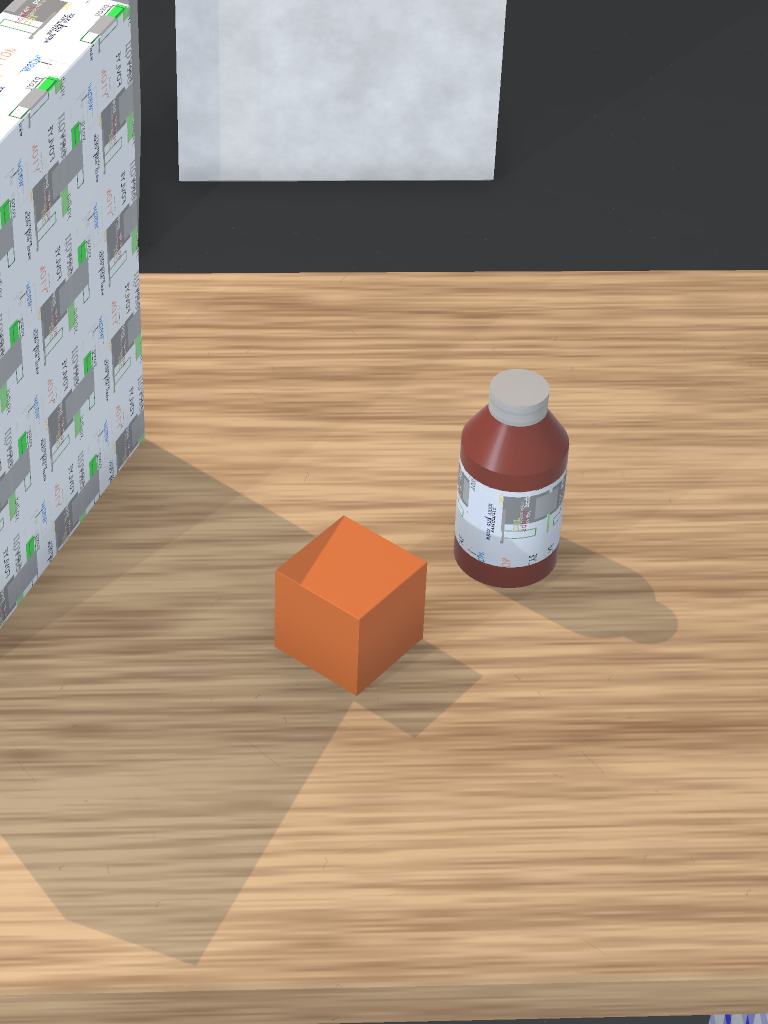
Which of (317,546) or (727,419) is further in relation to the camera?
(727,419)

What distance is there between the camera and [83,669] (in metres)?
1.359

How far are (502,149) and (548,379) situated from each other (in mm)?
1672

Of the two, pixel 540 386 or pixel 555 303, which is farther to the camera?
pixel 555 303

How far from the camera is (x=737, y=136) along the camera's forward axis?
3.214m

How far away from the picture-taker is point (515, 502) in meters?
1.373

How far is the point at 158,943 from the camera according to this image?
1.231 meters

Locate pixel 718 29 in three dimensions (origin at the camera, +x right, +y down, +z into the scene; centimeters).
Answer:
(42.0, -60.6, 338.9)

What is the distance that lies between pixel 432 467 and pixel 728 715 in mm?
234

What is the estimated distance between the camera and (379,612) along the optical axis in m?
1.330

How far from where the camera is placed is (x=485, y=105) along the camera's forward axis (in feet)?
10.022

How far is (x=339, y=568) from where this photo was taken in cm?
134.2

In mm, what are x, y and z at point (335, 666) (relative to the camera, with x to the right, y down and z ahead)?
(-24, 77, 1350)

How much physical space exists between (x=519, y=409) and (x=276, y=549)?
0.541ft

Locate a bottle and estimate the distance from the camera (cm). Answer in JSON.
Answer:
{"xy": [511, 484], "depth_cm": 136.5}

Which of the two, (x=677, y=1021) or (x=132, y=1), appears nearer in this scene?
(x=677, y=1021)

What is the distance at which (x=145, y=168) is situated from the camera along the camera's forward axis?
3.125m

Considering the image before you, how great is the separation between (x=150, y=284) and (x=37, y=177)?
333 millimetres
